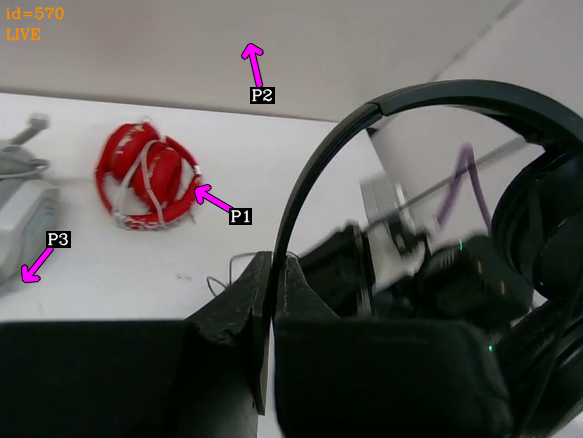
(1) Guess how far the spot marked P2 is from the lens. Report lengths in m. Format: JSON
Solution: {"value_m": 0.566}
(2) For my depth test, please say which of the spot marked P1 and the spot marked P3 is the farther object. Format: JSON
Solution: {"value": "spot marked P1"}
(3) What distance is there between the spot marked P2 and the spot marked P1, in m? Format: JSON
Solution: {"value_m": 0.245}
